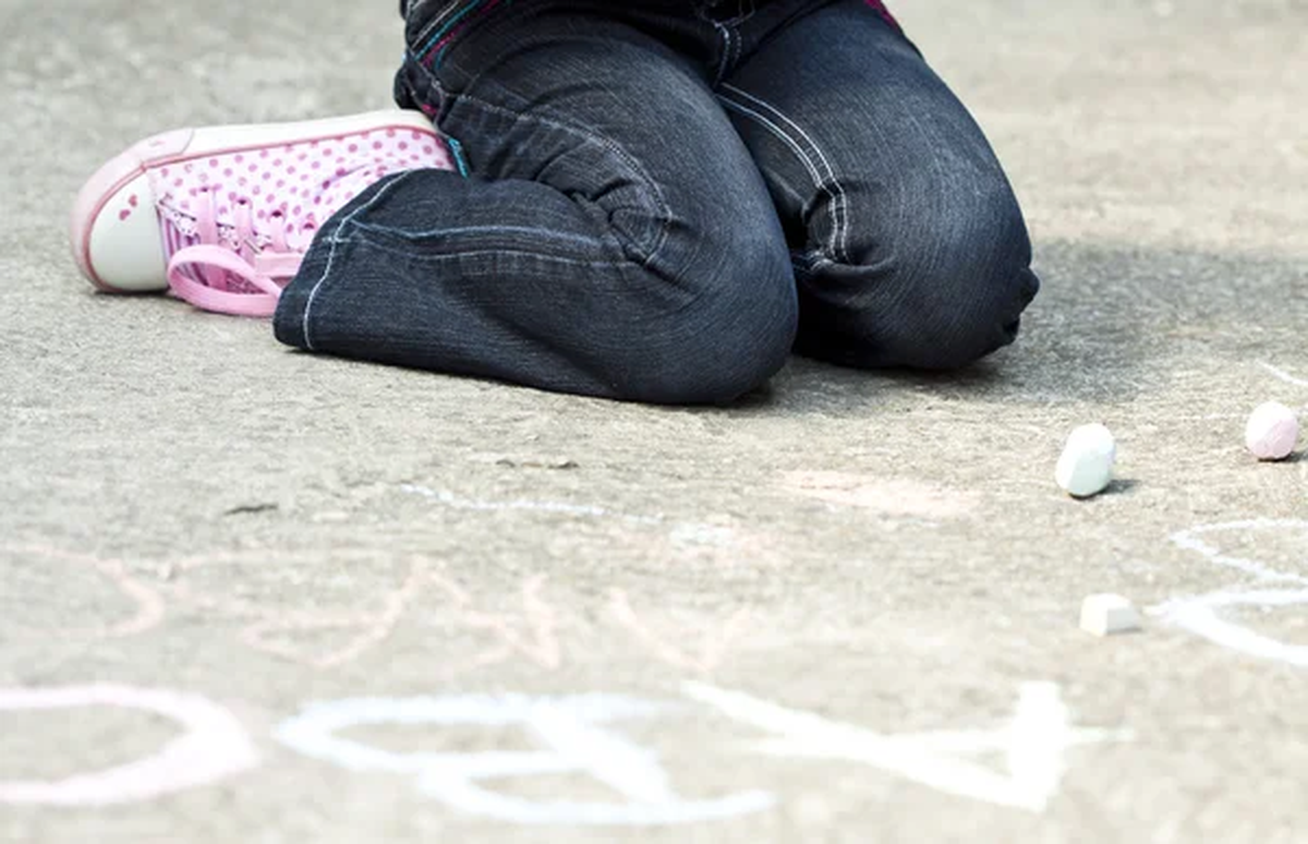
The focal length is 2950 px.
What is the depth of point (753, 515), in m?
1.214
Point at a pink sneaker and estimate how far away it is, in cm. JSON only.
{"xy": [234, 203], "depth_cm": 146.9}
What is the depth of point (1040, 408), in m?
1.387
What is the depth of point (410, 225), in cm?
139.2
